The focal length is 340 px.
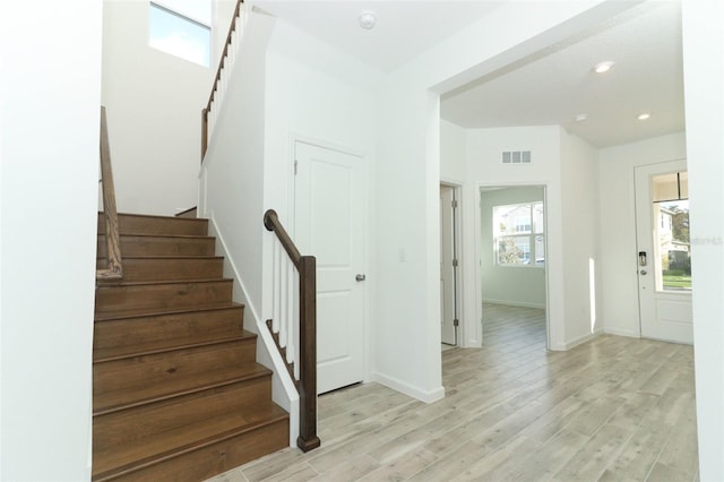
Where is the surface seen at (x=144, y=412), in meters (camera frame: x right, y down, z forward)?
(-1.16, 0.91, 1.82)

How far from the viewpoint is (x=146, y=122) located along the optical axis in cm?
455

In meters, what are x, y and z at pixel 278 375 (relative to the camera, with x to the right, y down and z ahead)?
(-0.54, 0.86, 2.21)

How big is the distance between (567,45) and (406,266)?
220 centimetres

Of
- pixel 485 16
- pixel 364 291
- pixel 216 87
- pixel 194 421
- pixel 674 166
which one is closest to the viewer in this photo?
pixel 194 421

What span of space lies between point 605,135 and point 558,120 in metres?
1.05

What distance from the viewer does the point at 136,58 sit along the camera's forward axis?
177 inches

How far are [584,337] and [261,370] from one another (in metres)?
4.35

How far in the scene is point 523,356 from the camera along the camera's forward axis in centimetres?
391

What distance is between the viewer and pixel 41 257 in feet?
2.96

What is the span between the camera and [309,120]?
284cm

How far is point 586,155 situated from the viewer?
4.97 metres

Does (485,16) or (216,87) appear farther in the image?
(216,87)

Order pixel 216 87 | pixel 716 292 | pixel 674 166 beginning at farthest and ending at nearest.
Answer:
1. pixel 674 166
2. pixel 216 87
3. pixel 716 292

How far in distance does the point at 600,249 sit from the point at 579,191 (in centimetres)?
106

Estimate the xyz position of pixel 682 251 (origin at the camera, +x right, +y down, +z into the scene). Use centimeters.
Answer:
(432, 14, 462)

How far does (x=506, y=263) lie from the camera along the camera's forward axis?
25.7 ft

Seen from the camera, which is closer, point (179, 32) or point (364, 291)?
point (364, 291)

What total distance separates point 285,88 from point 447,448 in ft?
9.07

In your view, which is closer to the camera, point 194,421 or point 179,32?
point 194,421

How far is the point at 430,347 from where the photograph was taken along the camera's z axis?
108 inches

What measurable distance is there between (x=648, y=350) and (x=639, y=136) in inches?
112

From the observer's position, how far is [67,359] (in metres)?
0.94
